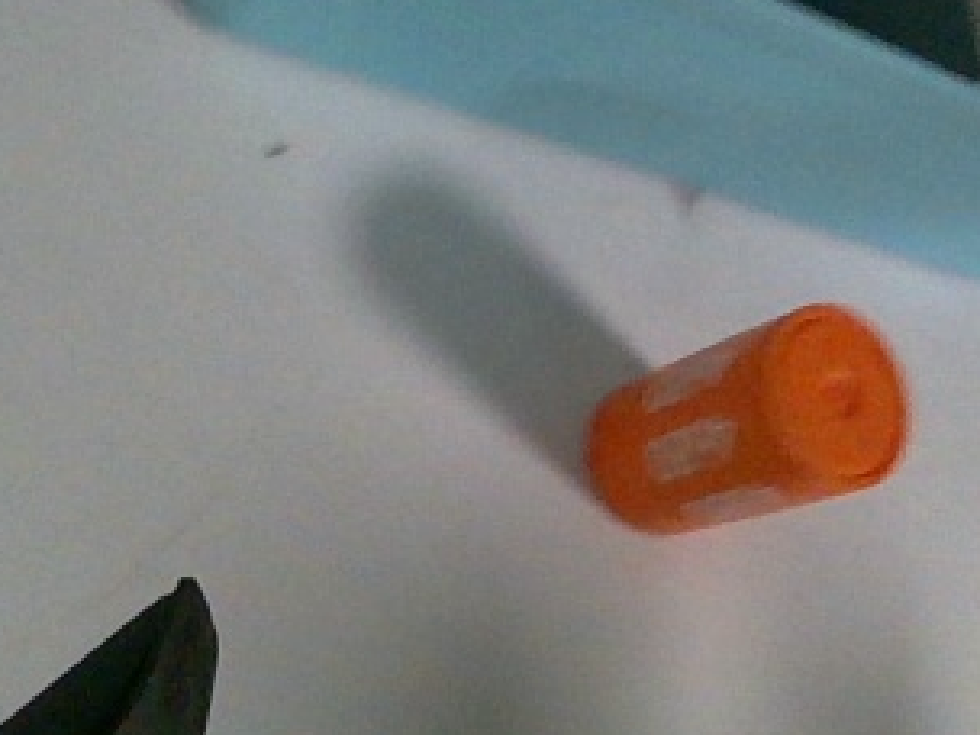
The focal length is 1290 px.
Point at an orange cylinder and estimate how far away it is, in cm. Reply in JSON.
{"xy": [784, 414], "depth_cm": 29.0}
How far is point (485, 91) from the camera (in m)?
0.340
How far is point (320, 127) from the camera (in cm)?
33.8
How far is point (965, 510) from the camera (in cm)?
43.2
